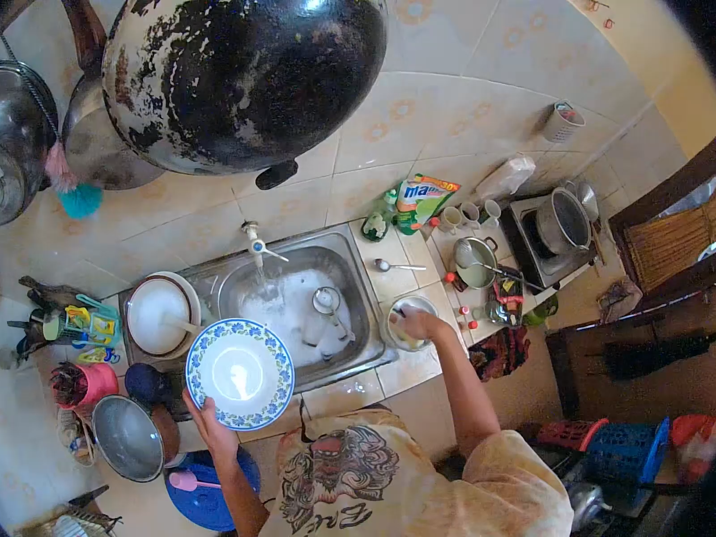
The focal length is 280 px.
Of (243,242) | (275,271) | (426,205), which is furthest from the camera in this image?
(275,271)

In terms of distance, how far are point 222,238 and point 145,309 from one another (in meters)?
0.283

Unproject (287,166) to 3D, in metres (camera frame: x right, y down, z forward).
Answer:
(-0.093, -0.138, 0.346)

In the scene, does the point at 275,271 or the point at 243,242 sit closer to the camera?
the point at 243,242

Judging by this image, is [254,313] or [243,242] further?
[254,313]

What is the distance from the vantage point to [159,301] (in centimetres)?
55.2

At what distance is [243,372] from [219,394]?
62 millimetres

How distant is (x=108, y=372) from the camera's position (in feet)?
1.721

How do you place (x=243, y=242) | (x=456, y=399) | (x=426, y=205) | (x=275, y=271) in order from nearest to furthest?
1. (x=456, y=399)
2. (x=243, y=242)
3. (x=426, y=205)
4. (x=275, y=271)

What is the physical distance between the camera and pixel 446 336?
0.498 metres

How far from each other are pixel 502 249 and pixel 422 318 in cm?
65.1

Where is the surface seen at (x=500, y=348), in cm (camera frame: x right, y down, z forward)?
(96.8, 53.1, 161.8)

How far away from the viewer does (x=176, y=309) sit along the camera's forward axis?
1.831 feet

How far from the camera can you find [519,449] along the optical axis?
273mm

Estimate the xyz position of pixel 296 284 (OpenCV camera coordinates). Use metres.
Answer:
(-0.192, 0.050, 0.842)

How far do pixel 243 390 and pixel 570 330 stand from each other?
7.422 ft

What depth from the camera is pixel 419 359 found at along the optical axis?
0.712 meters

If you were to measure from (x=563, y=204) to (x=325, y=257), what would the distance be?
944 mm

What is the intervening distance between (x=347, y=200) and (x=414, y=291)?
12.17 inches

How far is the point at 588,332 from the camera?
1591mm

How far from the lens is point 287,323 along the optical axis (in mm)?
793

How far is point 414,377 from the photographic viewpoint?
69.9 cm

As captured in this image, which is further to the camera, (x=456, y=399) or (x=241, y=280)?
(x=241, y=280)
